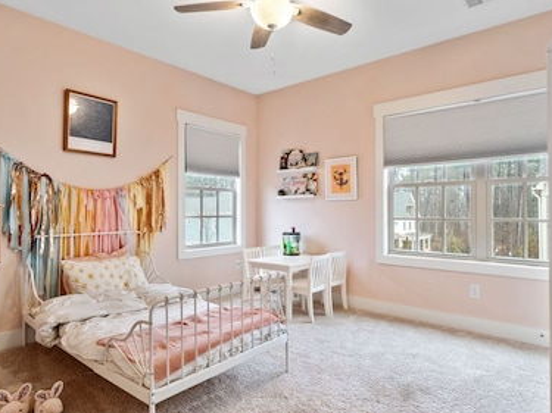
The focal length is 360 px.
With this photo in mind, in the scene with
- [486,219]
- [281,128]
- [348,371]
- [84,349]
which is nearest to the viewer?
[84,349]

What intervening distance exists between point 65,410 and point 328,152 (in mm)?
3609

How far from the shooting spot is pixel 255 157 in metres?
5.20

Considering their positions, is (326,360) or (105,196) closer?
(326,360)

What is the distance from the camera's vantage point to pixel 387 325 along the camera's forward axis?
3553 millimetres

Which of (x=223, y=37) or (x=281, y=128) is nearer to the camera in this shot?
(x=223, y=37)

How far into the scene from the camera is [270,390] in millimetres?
2288

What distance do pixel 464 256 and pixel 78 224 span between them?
3761mm

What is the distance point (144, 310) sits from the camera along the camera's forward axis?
2.69 metres

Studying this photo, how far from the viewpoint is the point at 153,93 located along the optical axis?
4.08 m

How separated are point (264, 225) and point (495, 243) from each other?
9.41 feet

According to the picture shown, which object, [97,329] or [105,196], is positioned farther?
[105,196]

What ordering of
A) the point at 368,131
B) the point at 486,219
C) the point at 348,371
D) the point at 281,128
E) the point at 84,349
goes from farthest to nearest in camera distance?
1. the point at 281,128
2. the point at 368,131
3. the point at 486,219
4. the point at 348,371
5. the point at 84,349

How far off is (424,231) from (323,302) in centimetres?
147

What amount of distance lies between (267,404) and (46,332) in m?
1.58

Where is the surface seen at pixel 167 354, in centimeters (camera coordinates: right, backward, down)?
(-57, -185, 78)

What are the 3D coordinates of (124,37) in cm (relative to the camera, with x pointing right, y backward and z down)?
(-143, -361, -159)

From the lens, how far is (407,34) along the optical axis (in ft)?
11.5

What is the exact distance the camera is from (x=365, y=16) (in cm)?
318

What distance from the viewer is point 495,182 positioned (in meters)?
3.38

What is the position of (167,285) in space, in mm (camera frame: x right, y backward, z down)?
(-1004, -3338, 753)

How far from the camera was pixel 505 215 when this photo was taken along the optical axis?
3.33 metres

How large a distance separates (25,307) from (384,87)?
4.08 meters
